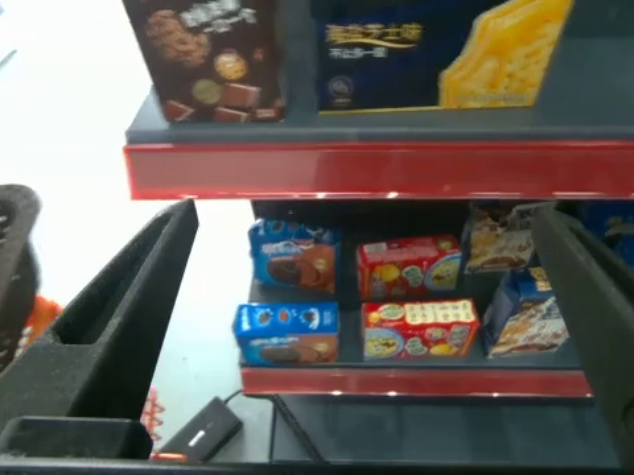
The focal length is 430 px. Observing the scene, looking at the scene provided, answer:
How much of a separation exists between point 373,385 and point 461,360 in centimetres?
12.3

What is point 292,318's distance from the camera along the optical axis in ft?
1.76

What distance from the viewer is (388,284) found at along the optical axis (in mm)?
621

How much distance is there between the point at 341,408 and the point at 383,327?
1.566 ft

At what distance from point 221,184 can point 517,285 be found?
373 millimetres

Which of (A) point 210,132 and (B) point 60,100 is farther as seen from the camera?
(B) point 60,100

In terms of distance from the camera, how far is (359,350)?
57.5 centimetres

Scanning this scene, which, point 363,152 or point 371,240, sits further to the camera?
point 371,240

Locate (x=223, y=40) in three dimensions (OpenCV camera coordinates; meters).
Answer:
(-0.053, -0.111, 0.249)

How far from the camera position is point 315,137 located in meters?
0.27

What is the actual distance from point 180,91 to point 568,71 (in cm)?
29.0

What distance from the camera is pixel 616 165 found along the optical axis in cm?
28.3

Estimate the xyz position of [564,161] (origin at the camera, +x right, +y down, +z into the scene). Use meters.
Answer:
(0.163, -0.050, 0.281)

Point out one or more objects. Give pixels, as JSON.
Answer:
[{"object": "mesh basket", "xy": [0, 301]}]

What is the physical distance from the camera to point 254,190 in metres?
0.29

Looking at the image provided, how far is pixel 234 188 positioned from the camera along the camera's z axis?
0.29 meters

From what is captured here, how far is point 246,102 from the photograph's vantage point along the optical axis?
0.907 ft

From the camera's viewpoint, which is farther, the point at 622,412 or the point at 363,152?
the point at 363,152
